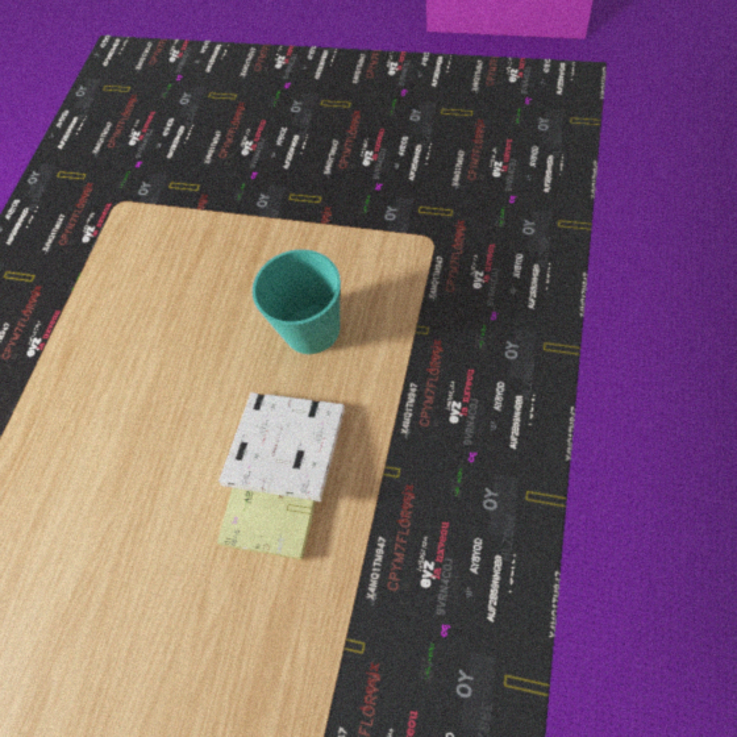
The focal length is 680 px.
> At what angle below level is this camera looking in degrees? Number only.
63
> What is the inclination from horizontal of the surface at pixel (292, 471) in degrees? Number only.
10
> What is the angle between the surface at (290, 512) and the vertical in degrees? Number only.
90
